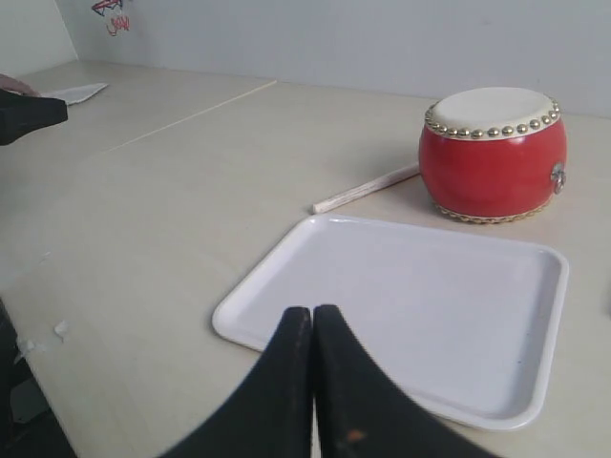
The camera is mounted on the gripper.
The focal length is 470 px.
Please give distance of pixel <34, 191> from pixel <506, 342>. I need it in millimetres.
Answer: 720 millimetres
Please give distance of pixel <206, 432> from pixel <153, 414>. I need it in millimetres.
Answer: 318 millimetres
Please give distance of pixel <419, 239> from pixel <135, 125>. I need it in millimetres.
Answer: 722 millimetres
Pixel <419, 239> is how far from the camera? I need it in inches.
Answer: 18.6 inches
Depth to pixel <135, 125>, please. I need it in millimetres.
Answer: 984 millimetres
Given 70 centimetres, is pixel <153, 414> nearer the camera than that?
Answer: Yes
